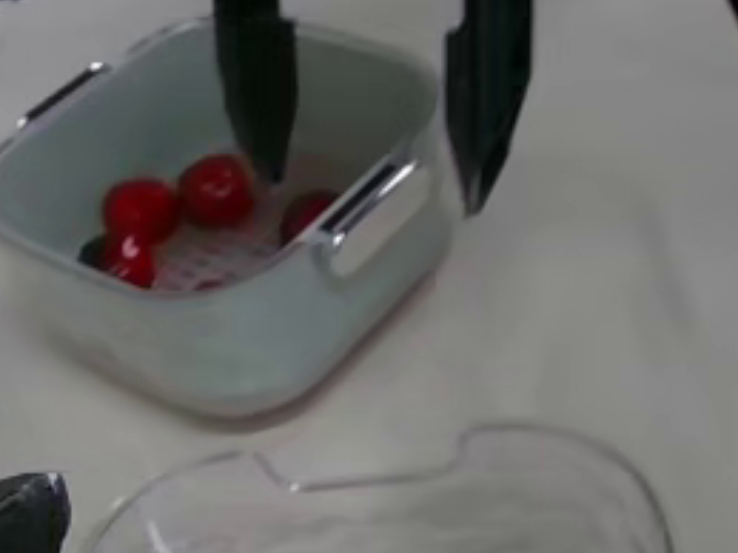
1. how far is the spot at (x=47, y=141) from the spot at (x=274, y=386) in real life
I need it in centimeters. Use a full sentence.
The distance separating the spot at (x=274, y=386) and the spot at (x=47, y=141) is roughly 14.3 cm.
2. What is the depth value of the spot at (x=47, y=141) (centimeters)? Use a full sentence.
Along the camera's viewing axis, the spot at (x=47, y=141) is 45.1 cm out.
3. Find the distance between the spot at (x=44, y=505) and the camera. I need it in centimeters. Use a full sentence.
From where the picture was taken, the spot at (x=44, y=505) is about 9.1 cm away.
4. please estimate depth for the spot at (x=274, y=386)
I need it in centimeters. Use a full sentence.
The spot at (x=274, y=386) has a depth from the camera of 39.4 cm.
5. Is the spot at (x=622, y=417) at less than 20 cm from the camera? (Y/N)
N
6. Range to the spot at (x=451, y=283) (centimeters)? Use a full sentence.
The camera sees the spot at (x=451, y=283) at a depth of 45.0 cm.
